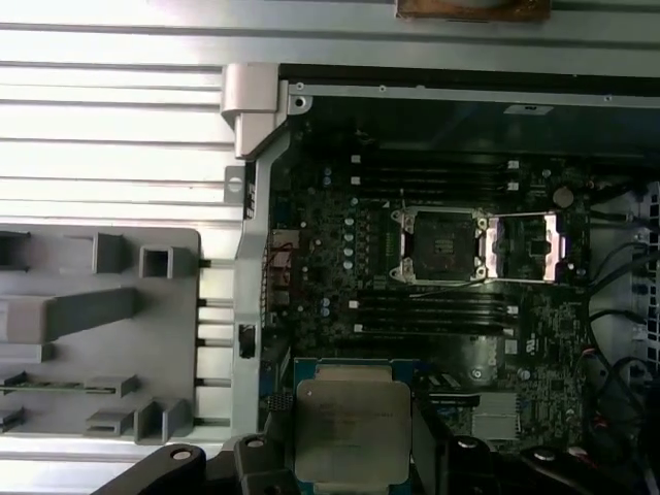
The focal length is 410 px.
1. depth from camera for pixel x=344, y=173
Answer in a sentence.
Measured from the camera, pixel x=344, y=173 is 0.389 m away.
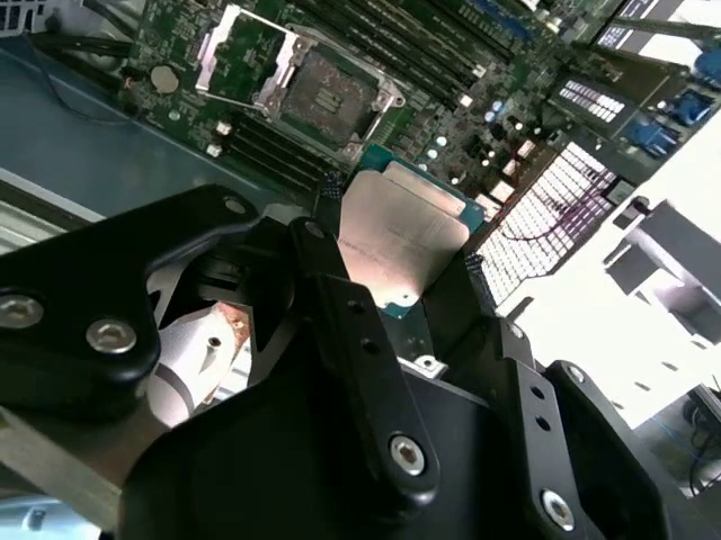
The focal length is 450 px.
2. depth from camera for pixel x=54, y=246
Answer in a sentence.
Measured from the camera, pixel x=54, y=246 is 0.072 m away.
